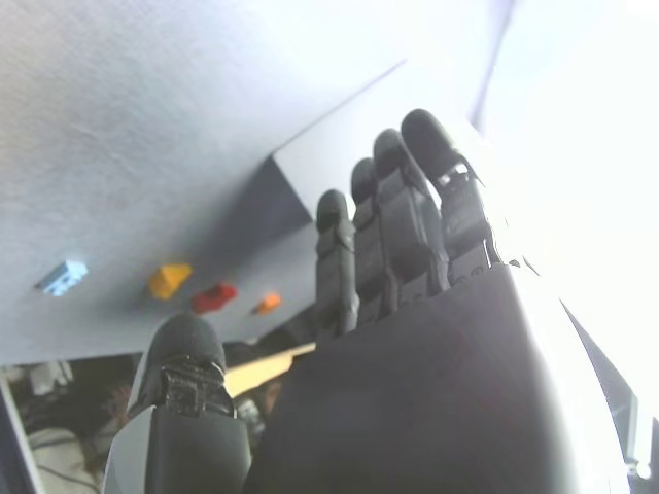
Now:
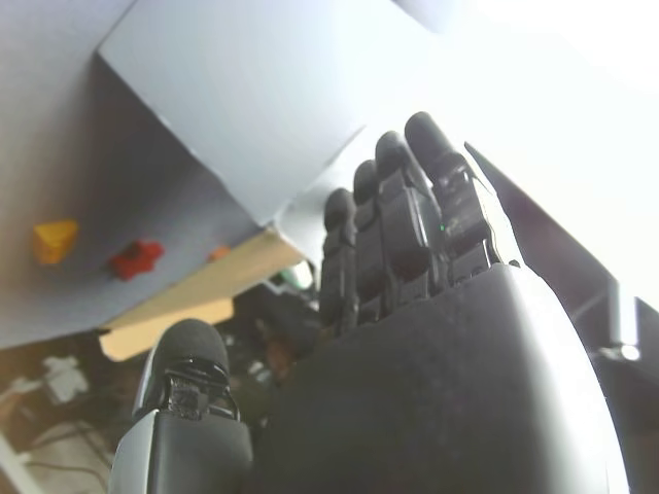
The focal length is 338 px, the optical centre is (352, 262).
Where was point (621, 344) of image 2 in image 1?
[636, 461]
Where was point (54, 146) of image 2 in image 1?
[208, 213]
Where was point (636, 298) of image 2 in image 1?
[653, 419]
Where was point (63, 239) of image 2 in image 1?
[179, 280]
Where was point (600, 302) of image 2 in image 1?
[622, 413]
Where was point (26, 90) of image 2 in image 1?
[214, 176]
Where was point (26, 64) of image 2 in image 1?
[224, 160]
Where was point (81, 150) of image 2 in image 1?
[224, 217]
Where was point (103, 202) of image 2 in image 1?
[216, 253]
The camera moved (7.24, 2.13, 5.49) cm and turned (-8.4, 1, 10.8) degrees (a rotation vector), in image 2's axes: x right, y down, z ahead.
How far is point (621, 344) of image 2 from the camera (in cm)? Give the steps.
In image 1: (636, 461)
Lens distortion: too large to triangulate
Depth: about 44.4 cm
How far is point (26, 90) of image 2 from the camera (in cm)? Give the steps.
In image 1: (214, 176)
Lens distortion: too large to triangulate
Depth: about 20.2 cm
